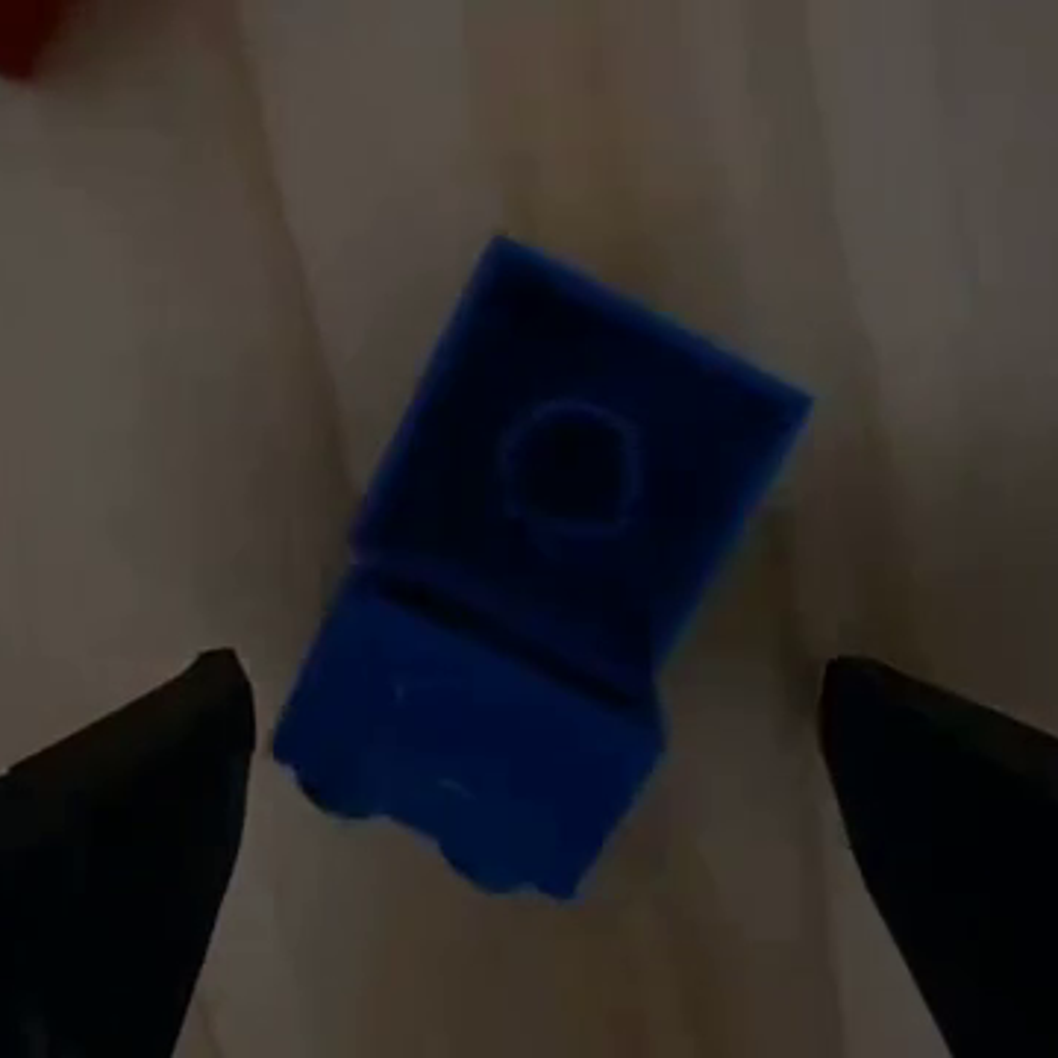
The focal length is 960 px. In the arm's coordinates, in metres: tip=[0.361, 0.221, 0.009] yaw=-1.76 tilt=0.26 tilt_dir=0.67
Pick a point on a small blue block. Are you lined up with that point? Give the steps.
Small blue block: at (595, 439)
Going straight down, the gripper lands at: (555, 703)
Offset right in the picture ≈ 0.005 m
Offset up in the picture ≈ 0.032 m
Picture right, in the arm's axes = (cos(yaw), sin(yaw)) = (cos(-1.76), sin(-1.76)) = (-0.188, -0.982)
Picture up, in the arm's axes = (-sin(yaw), cos(yaw)) = (0.982, -0.188)
Move = offset right × picture right + offset up × picture up = 0.005 × (-0.188, -0.982) + 0.032 × (0.982, -0.188) = (0.030, -0.011) m
Target = tip + move = (0.361, 0.221) + (0.030, -0.011) = (0.391, 0.210) m
Length of the move = √(0.030² + (-0.011)²) = 0.032 m
Lined up (within 0.02 m)? 0.032 ≥ 0.02, so no
